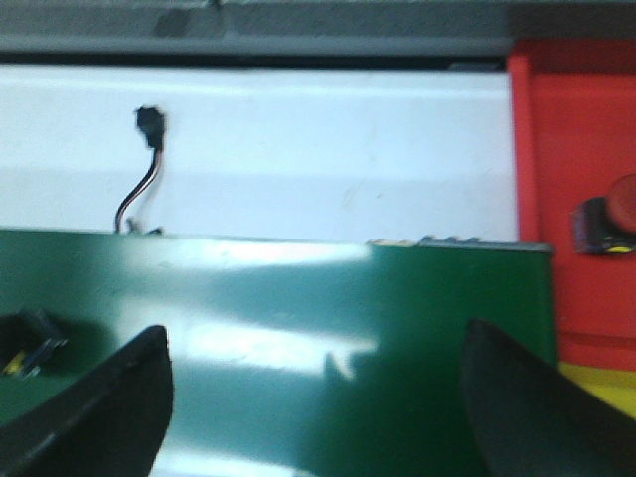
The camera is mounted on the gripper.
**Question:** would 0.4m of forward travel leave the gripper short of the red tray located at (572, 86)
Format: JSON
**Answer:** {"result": false}

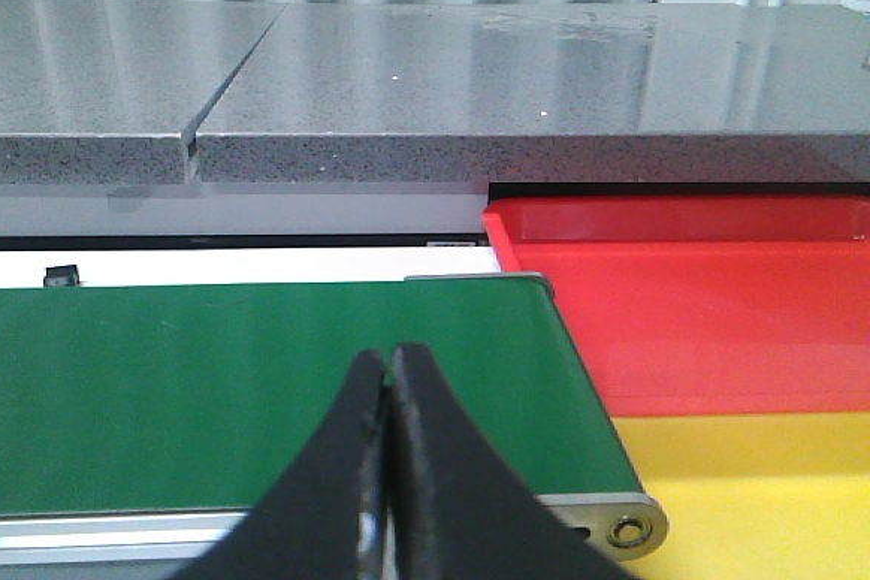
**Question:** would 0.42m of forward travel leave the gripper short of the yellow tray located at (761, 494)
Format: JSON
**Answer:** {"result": false}

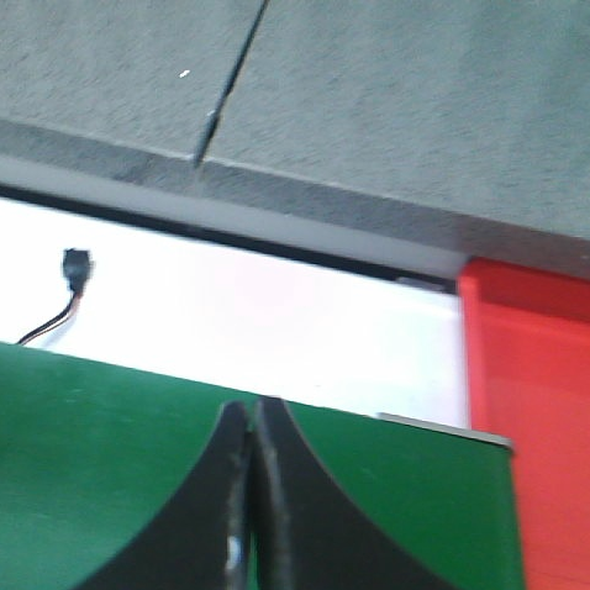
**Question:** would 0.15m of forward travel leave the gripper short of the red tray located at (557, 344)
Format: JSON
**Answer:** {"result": true}

